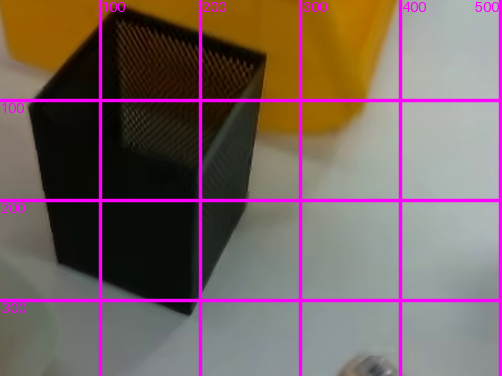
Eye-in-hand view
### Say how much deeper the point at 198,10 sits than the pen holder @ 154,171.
0.091 meters.

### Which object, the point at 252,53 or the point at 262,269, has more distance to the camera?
The point at 262,269.

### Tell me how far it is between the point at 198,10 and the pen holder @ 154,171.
0.122 meters.

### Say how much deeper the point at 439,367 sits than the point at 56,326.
0.057 meters.

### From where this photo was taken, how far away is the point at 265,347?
0.361 meters.

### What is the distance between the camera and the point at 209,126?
0.365 meters.

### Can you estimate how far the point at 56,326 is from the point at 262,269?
0.117 meters.

